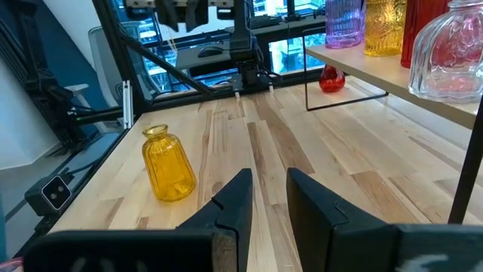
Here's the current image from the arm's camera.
Input: On the horizontal interval spanning the centers of the yellow vase seen at (391,23) and the amber vase seen at (170,171), which end, right or left, is the amber vase seen at (170,171) at?
Output: left
Input: Sweeping the yellow vase seen at (391,23) closer to the amber vase seen at (170,171): fingers go on which side of the yellow vase seen at (391,23), left or right, in the camera view?
Output: right
